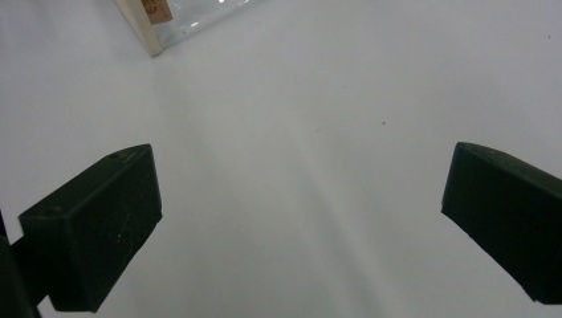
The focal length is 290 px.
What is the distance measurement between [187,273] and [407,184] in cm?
16.8

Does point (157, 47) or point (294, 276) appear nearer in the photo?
point (294, 276)

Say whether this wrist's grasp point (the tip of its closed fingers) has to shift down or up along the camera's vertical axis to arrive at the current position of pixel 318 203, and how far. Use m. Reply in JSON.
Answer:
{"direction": "down", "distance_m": 0.023}

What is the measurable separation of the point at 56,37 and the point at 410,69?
314mm

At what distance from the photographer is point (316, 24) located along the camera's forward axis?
0.805ft

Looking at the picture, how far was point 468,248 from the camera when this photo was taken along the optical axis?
7.56 inches

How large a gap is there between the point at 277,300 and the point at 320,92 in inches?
6.16

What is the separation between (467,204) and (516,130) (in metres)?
0.181

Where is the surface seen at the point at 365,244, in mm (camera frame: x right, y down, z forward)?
(59, 58, 197)

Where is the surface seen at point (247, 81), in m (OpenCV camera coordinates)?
(-0.027, -0.064, 0.236)

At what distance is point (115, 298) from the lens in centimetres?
20.1

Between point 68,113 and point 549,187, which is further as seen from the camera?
point 68,113

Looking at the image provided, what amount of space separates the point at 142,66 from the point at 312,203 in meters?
0.185

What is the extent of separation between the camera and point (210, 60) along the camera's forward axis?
24.4 centimetres

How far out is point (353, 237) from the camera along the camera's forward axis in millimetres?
199

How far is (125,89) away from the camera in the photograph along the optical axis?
24.3cm

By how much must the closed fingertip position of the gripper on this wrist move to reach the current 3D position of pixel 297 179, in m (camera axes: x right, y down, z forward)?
(0.004, 0.006, 0.099)

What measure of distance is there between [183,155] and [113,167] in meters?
0.155

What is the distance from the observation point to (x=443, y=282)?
7.41 inches

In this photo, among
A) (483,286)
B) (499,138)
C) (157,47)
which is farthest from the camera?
(157,47)

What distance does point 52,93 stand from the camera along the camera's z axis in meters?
0.248

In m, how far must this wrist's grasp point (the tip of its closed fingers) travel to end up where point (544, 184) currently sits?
0.070

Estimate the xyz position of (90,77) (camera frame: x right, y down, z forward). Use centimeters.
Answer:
(-16.5, -7.2, 24.9)

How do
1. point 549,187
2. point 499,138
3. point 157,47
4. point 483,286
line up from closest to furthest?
1. point 549,187
2. point 483,286
3. point 499,138
4. point 157,47

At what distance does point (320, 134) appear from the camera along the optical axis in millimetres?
220

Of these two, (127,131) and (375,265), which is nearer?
(375,265)

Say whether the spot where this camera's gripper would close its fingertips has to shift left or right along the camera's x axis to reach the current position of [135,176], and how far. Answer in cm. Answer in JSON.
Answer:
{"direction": "left", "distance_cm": 4.7}
